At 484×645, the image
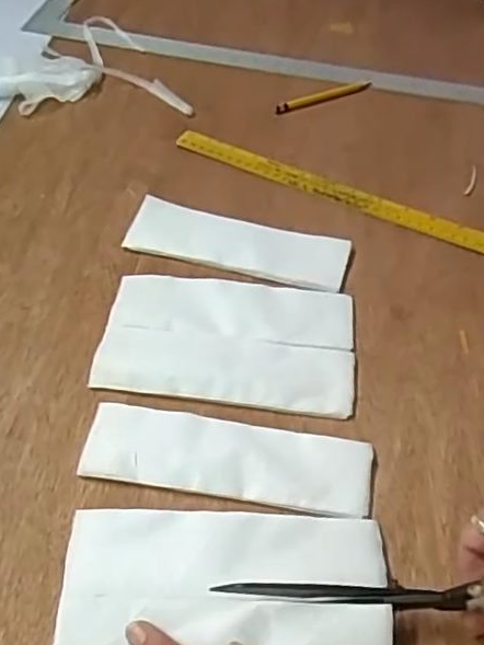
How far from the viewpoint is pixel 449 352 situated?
1.618ft

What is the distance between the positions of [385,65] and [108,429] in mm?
561

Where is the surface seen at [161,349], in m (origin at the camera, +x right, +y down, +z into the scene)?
(-0.059, 0.020, 0.469)

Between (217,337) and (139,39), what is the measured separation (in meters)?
0.462

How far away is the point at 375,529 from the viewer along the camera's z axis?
389 mm

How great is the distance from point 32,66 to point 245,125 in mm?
236

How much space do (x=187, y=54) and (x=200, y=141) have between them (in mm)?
178

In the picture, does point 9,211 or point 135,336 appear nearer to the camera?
point 135,336

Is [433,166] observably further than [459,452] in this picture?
Yes

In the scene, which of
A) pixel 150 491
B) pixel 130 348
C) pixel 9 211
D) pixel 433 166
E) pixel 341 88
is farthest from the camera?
pixel 341 88

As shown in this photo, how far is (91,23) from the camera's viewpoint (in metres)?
0.789

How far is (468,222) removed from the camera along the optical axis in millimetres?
592

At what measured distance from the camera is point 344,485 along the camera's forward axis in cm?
40.9

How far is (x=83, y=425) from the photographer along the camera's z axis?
1.423 ft

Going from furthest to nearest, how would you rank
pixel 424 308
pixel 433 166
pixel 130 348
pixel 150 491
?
pixel 433 166
pixel 424 308
pixel 130 348
pixel 150 491

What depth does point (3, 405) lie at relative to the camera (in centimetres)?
44.2

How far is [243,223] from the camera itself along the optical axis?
1.866ft

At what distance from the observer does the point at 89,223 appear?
0.575 meters

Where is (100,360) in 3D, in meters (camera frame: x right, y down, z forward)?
(-0.103, 0.028, 0.463)

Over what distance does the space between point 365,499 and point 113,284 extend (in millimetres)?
262

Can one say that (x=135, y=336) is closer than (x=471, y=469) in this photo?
No

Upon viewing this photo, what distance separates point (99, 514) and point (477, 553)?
8.65 inches

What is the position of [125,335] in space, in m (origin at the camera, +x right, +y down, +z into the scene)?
(-0.087, 0.010, 0.479)
